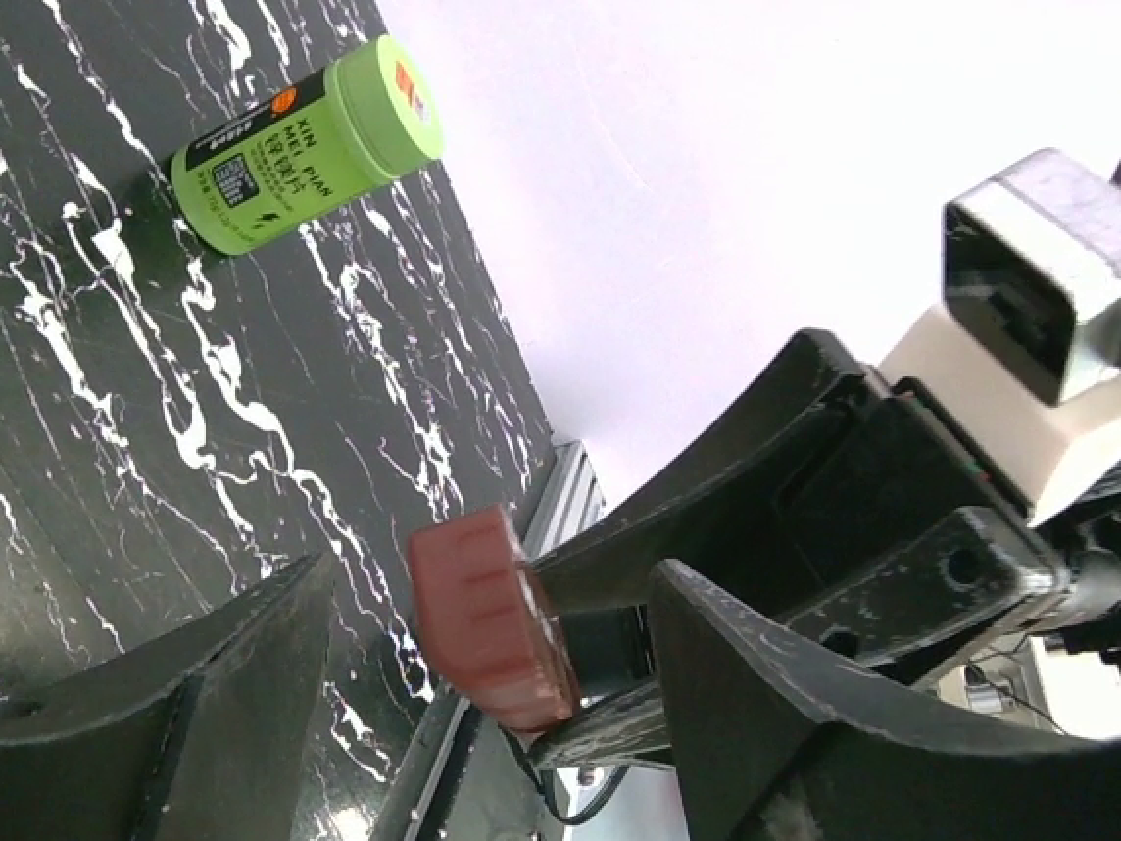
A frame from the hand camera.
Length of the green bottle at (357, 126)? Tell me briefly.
Somewhere around 114mm.

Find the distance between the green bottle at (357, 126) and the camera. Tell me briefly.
Somewhere near 289mm.

